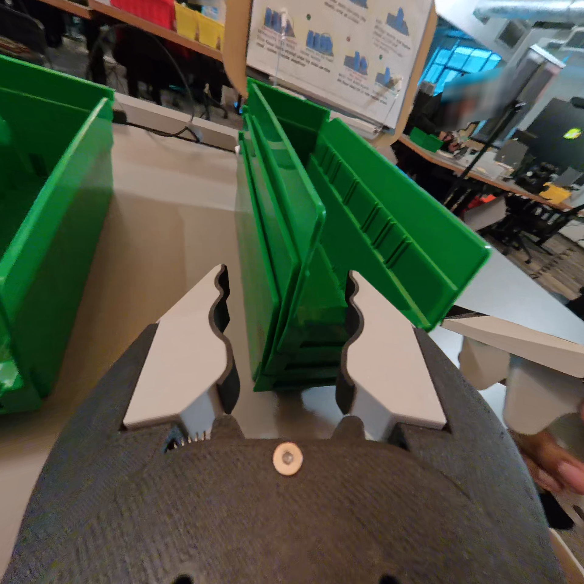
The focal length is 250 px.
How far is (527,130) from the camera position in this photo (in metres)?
4.793

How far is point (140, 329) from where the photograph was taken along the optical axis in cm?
19.9

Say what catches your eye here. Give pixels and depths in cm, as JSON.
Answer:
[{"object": "nested green bins", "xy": [284, 221], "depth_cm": 13.2}, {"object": "table", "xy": [164, 215], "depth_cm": 30.6}, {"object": "separate green bin", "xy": [57, 205], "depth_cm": 13.5}]

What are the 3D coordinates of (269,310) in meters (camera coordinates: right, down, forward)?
(-0.012, 0.010, 0.132)

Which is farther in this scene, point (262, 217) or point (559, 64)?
point (559, 64)

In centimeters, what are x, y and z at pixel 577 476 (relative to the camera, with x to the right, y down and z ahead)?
(15.9, 10.3, 13.6)

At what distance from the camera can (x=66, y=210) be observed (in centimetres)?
15.2

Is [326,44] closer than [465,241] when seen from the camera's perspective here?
No

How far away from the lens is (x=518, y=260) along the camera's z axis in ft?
10.574

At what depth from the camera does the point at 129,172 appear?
1.130 ft

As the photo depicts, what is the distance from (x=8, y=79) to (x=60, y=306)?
244 millimetres

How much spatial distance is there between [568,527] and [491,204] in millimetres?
3580

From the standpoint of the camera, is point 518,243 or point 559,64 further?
point 518,243

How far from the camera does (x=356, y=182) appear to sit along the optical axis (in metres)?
0.230

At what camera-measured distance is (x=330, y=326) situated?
132 millimetres

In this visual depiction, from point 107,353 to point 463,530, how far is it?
0.213 meters

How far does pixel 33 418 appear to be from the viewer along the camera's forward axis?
142 mm

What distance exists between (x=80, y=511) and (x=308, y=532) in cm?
4.3
